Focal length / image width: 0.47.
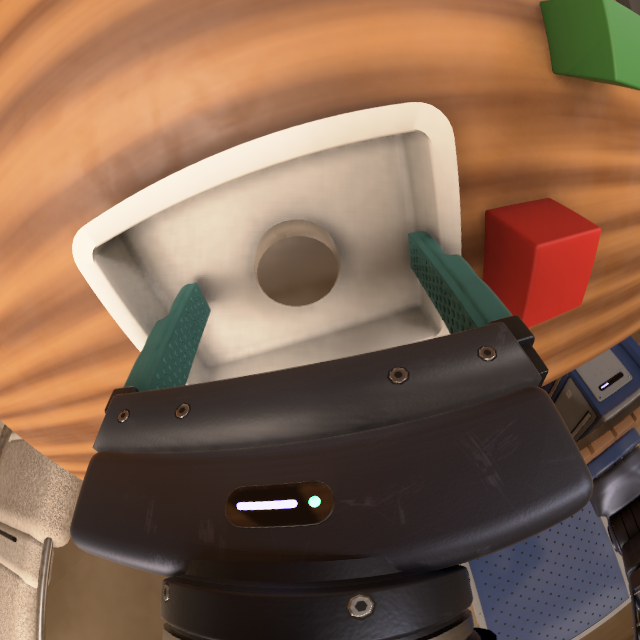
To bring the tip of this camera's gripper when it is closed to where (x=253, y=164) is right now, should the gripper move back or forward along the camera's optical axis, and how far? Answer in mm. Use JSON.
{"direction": "back", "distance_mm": 53}

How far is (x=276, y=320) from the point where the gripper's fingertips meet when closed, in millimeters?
45

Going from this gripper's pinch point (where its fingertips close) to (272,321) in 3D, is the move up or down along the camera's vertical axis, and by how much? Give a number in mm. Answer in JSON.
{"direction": "down", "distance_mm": 25}

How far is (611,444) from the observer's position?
0.38 m

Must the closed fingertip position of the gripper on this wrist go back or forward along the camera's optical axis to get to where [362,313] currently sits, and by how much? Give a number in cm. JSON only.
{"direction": "forward", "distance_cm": 3.8}

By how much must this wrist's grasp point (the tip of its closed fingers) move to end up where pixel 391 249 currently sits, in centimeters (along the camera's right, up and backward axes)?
(4.9, 1.5, -1.2)

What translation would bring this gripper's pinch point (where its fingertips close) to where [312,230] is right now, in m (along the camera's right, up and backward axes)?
(0.005, 0.018, 0.014)

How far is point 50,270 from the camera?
0.451 ft

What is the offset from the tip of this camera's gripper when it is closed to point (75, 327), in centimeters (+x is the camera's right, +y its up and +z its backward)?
(-16.9, -3.0, -1.7)

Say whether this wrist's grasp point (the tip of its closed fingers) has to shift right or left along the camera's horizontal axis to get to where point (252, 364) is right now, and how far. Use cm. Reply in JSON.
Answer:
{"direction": "left", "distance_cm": 3.5}

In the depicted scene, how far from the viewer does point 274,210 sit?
14.0 cm

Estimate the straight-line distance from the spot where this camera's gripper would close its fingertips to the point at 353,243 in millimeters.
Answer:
33

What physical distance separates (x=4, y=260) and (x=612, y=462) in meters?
0.92

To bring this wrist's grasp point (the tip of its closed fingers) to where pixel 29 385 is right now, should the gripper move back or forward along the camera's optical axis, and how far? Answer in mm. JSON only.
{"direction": "forward", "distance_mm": 47}

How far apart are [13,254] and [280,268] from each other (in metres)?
0.19

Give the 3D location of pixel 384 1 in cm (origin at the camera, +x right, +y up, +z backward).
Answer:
(3.0, 14.6, -7.9)

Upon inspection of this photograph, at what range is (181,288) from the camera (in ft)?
0.48

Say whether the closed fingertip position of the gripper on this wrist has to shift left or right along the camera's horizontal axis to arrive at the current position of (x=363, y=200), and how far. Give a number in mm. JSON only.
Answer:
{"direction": "right", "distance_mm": 31}

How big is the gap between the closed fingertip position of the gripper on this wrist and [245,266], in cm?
3.2

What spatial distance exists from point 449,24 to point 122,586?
3.73 m
